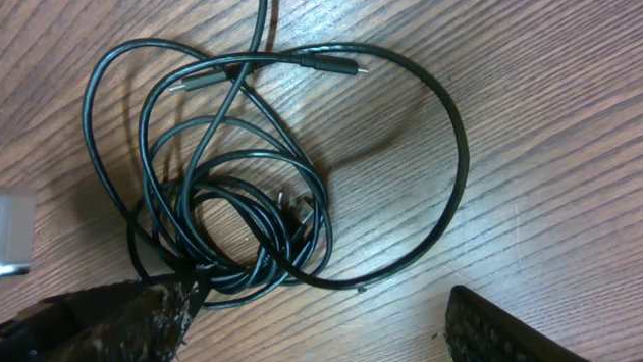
1. How far is the point at column 484, row 94 located from the point at column 421, row 37 in centimetres? Answer in JSON.
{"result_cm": 4.7}
2. How far is the point at column 412, row 267 located from the point at column 344, row 204 in centimetres? Answer in JSON.
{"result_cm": 6.7}
3. How far is the point at column 197, row 299 located from the point at column 275, row 16 in centimetres? Answer in JSON.
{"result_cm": 17.8}
